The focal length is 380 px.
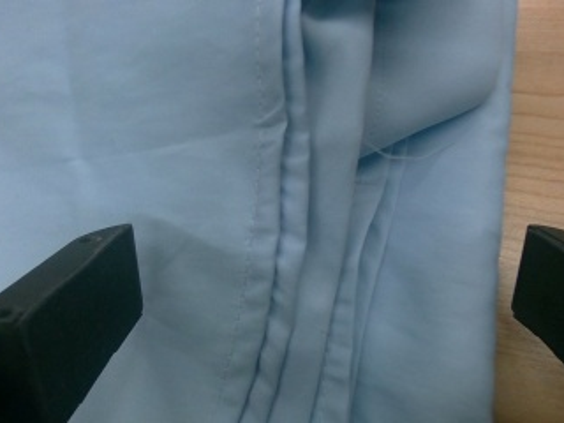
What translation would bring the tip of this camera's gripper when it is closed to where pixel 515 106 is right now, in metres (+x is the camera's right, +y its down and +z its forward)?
(0.061, -0.039, 0.005)

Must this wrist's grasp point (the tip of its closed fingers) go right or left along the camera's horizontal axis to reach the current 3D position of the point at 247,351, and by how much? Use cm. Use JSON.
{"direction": "left", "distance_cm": 2.0}

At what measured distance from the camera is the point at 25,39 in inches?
3.80

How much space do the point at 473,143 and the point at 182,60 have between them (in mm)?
76

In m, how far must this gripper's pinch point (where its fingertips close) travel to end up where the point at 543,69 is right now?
0.09

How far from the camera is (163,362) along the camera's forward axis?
8.4 cm

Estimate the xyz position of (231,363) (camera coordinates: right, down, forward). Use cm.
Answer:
(-1.1, 3.4, 8.6)

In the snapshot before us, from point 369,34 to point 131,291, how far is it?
0.07 m

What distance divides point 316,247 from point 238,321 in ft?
0.08

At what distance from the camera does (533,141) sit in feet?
0.37

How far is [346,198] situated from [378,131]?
2.3 centimetres

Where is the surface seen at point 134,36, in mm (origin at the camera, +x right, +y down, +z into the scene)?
(-36, -43, 94)

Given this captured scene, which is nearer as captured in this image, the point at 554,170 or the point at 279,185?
the point at 279,185

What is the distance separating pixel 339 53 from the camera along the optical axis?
0.08 metres

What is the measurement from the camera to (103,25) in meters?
0.10

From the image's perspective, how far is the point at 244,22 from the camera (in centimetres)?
7.9

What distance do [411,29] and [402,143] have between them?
0.094 feet

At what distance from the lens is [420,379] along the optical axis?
82mm

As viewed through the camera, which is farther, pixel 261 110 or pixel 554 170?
pixel 554 170

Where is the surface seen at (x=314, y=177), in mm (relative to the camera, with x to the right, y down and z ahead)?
(7, -7, 82)

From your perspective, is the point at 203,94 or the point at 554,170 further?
the point at 554,170

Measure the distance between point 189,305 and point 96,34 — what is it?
0.07 m

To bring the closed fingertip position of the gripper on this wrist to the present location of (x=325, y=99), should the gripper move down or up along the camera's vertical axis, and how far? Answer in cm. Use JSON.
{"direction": "up", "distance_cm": 3.0}

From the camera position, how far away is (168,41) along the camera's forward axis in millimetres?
89

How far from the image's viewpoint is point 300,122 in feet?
0.26
